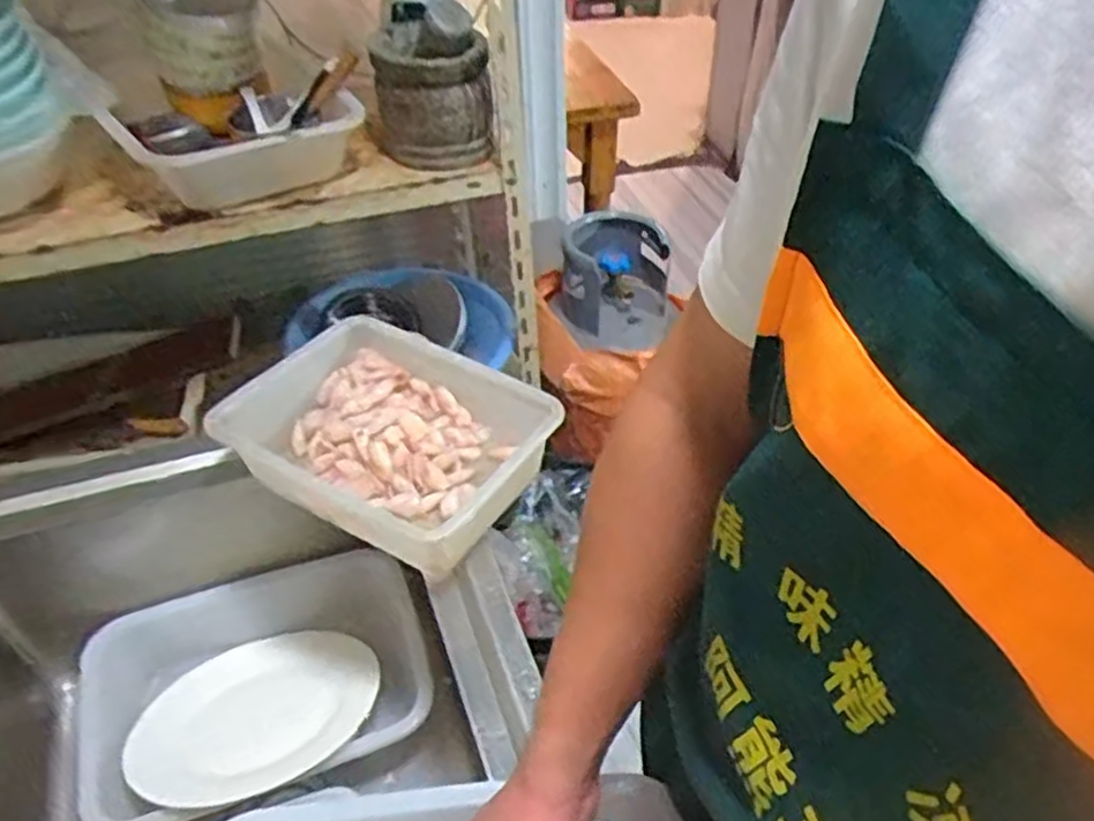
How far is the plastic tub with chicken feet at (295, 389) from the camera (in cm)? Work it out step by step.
Edges: (270, 367), (513, 503)
Actual size ~ 28.1 cm
Size in the image = sqrt((513 - 270)**2 + (503 - 367)**2) = 278 px
Focal length ~ 810 px
Depth = focal length * actual size / size in the image = 810 * 28.1 / 278 = 81.9 cm
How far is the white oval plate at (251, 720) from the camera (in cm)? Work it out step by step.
Edges: (122, 774), (379, 665)
Actual size ~ 29.5 cm
Size in the image = sqrt((379 - 122)**2 + (774 - 665)**2) = 279 px
Depth = focal length * actual size / size in the image = 810 * 29.5 / 279 = 85.6 cm
